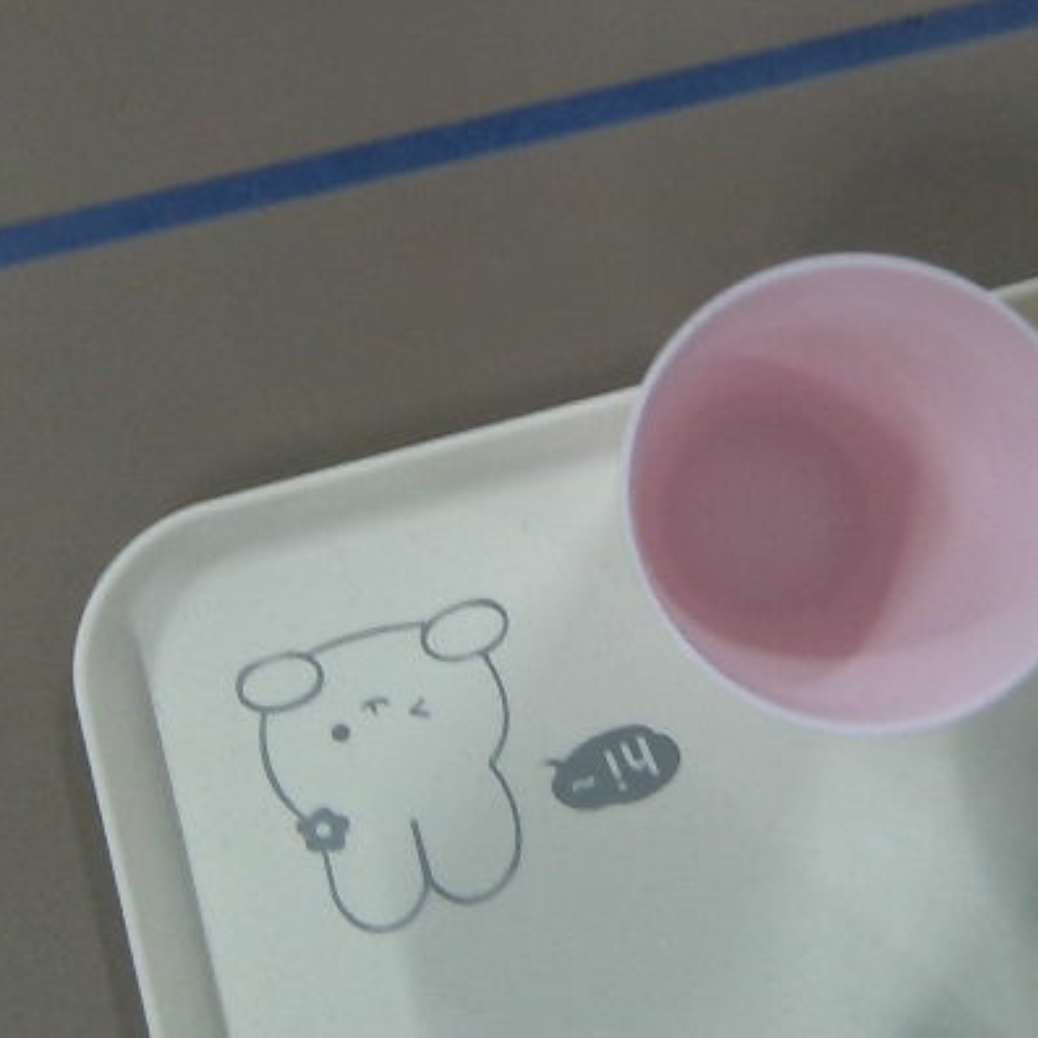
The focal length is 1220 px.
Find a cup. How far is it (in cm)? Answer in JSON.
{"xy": [866, 482], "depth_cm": 26.8}
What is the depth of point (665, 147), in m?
0.286
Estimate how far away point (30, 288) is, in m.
0.276
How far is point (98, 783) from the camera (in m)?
0.249
